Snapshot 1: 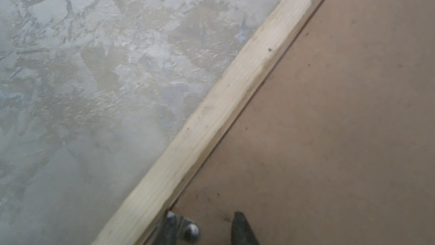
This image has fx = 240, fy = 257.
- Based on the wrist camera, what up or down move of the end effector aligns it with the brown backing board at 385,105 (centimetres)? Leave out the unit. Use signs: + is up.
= 3.4
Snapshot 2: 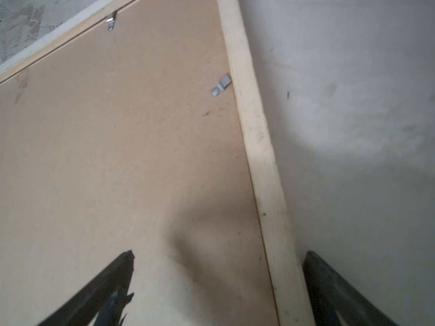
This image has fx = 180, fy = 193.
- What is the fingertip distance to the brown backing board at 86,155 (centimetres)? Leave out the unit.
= 13.9
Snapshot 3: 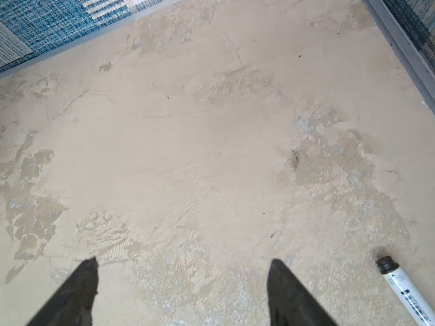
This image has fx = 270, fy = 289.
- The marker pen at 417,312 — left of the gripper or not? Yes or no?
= no
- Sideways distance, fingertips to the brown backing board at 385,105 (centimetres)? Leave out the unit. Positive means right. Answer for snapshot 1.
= 8.5
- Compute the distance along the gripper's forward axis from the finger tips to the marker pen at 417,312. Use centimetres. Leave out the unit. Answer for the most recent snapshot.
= 6.5
